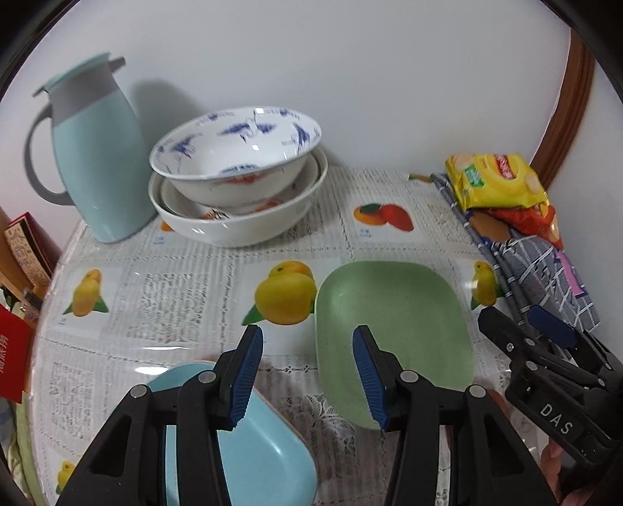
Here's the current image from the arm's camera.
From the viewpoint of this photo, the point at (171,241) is 9.7 in away.
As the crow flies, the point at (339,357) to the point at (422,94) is 15.3 in.
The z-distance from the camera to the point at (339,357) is 7.3 in.
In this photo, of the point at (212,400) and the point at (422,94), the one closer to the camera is the point at (212,400).
